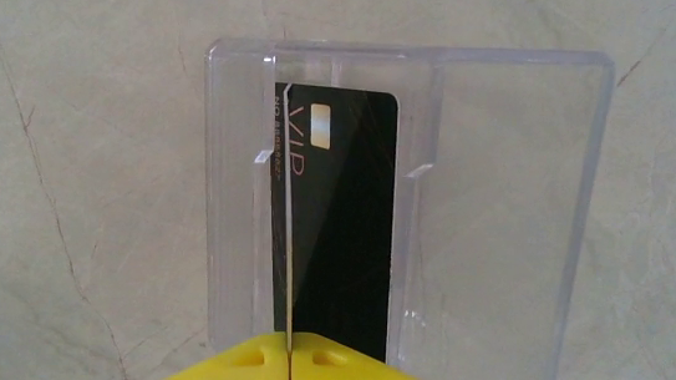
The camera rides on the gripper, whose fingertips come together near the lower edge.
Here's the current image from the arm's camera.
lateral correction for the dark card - right
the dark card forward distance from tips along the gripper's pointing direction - 4.0 centimetres
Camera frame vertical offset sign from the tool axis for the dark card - up
